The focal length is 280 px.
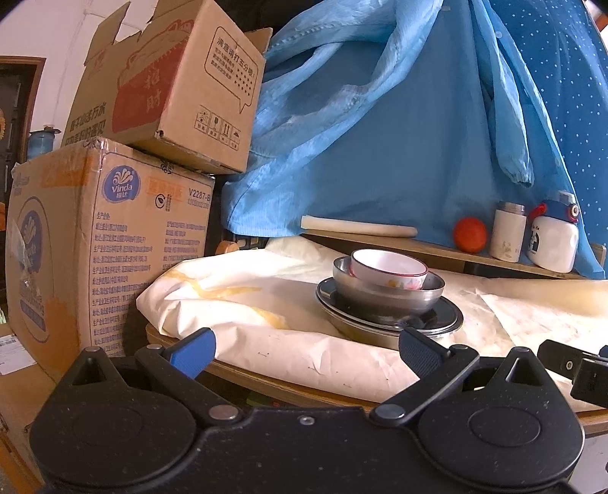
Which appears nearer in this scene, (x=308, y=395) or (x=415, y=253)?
(x=308, y=395)

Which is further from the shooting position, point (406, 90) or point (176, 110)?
point (406, 90)

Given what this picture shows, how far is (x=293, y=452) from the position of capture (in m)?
0.048

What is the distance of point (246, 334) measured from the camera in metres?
0.223

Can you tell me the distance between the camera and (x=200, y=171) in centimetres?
35.1

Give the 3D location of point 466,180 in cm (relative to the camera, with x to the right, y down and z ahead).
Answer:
(31.5, -15.8, 48.0)

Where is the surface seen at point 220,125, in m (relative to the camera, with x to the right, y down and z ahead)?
(-0.103, -0.161, 0.301)

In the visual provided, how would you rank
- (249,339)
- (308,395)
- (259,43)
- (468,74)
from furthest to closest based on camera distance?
(468,74) → (259,43) → (249,339) → (308,395)

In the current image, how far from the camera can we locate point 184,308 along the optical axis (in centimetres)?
22.9

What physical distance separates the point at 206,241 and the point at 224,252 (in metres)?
0.049

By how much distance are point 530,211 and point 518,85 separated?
0.273m

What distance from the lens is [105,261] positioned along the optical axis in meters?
0.222

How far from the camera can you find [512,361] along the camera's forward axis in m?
0.076

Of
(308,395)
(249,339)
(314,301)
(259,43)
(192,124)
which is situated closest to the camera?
(308,395)

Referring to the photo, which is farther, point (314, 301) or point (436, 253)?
point (436, 253)

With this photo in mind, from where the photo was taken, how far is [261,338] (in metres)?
0.221

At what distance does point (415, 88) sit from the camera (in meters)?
0.492

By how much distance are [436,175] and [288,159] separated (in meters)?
0.310

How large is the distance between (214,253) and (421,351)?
383 mm

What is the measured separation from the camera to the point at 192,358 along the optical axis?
112mm

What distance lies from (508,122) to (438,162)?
179mm

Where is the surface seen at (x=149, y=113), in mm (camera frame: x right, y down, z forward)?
(-154, -146, 222)

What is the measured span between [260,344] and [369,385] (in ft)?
0.294
